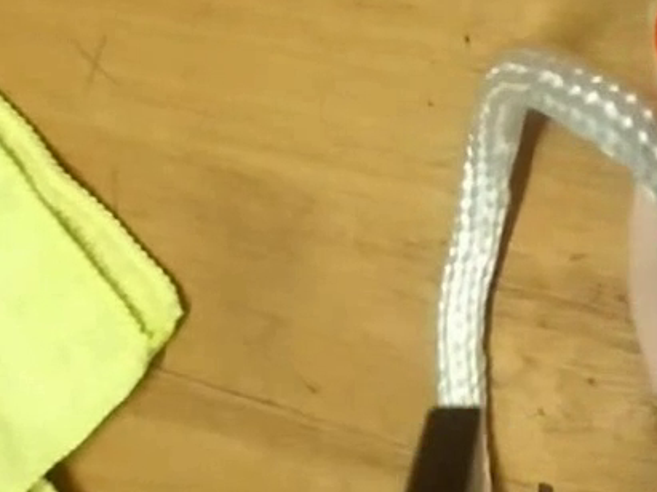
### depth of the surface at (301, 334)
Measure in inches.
14.1 in

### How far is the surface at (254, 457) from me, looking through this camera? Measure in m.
0.380 m

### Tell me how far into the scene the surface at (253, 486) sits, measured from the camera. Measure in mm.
384 mm

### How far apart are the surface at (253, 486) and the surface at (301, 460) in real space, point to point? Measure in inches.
0.9 in

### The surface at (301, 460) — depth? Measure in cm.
37.1 cm

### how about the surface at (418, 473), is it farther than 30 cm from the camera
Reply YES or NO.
NO

